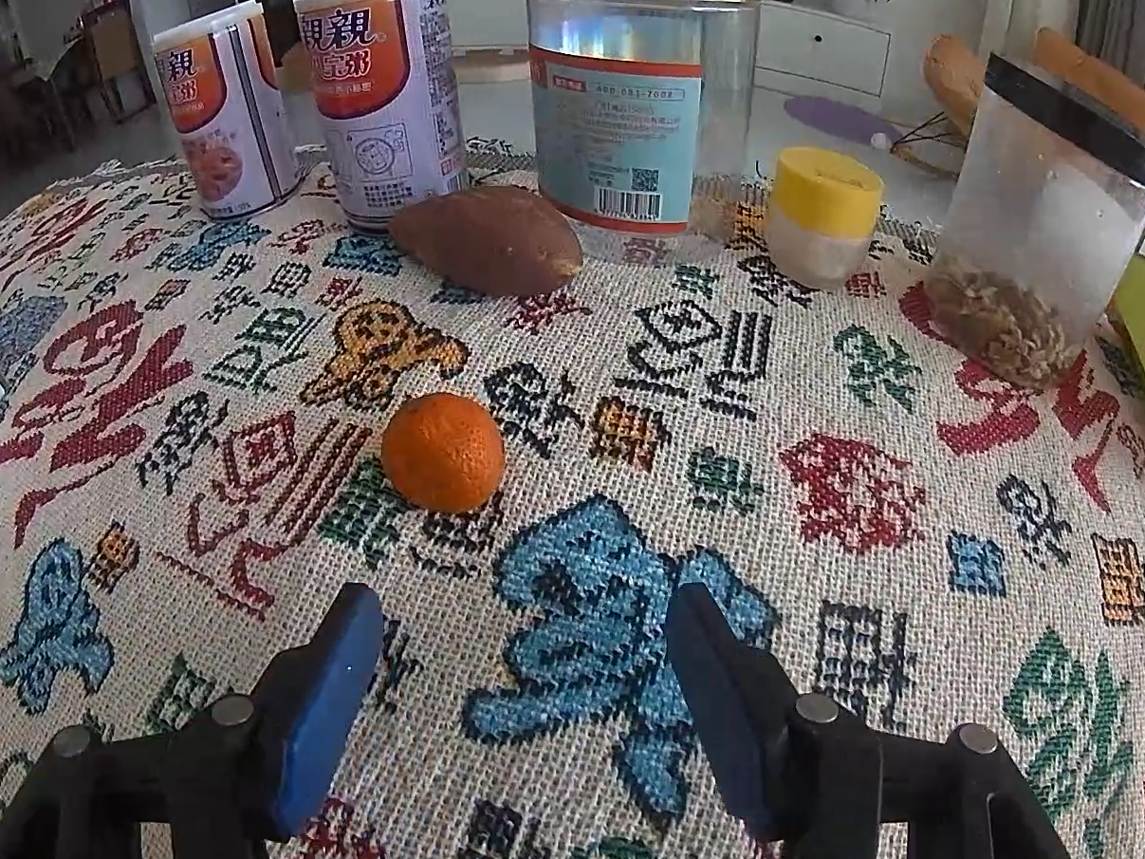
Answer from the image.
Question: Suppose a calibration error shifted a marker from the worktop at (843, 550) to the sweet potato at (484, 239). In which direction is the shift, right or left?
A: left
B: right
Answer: A

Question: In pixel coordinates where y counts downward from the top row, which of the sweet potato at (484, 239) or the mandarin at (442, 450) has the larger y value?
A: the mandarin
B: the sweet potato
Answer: A

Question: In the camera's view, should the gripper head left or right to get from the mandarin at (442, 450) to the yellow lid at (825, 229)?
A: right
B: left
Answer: A

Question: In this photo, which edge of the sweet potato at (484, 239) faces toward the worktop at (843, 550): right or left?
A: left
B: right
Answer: B

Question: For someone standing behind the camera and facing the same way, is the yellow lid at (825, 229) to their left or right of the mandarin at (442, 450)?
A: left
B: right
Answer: B

